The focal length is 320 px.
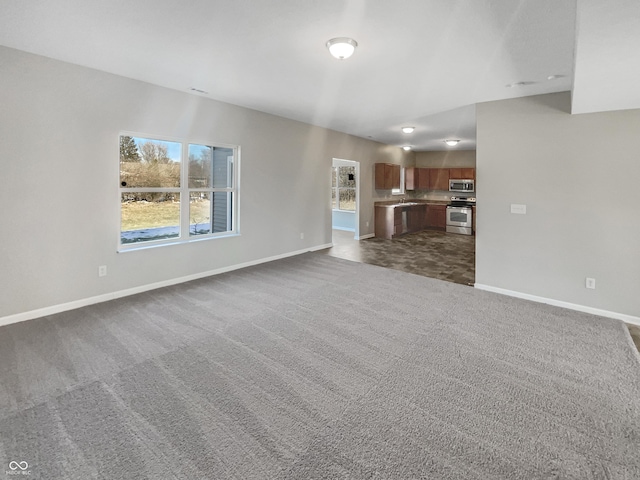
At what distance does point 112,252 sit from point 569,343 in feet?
16.6

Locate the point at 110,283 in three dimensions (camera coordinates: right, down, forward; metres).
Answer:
(-2.61, 0.54, 3.93)

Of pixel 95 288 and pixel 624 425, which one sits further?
pixel 95 288

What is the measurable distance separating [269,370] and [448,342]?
1.65 m

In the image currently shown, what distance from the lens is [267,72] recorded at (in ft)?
11.8

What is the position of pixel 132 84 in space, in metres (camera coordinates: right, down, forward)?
(-2.33, -1.93, 3.92)

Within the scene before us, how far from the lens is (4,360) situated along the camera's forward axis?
99.7 inches

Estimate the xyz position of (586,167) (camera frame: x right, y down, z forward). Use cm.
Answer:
(314, -86, 372)

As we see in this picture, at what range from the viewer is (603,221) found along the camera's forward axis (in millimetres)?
3660

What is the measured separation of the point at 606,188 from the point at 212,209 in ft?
17.5

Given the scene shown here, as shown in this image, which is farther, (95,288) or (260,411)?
(95,288)

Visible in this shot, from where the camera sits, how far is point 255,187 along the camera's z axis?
5.55 meters

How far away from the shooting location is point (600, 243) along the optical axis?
3.68 meters

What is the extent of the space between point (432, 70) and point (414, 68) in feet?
0.71

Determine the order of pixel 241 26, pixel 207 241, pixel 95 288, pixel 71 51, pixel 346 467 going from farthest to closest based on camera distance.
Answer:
pixel 207 241
pixel 95 288
pixel 71 51
pixel 241 26
pixel 346 467

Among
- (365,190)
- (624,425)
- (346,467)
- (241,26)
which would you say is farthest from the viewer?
(365,190)

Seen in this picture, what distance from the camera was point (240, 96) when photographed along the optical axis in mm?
4586

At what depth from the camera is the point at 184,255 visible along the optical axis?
4.69m

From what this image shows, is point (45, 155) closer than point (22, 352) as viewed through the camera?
No

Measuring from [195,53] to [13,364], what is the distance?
3.13m

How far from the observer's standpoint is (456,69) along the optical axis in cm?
340

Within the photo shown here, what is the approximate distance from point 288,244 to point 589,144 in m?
4.75

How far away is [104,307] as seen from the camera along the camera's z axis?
3662 mm
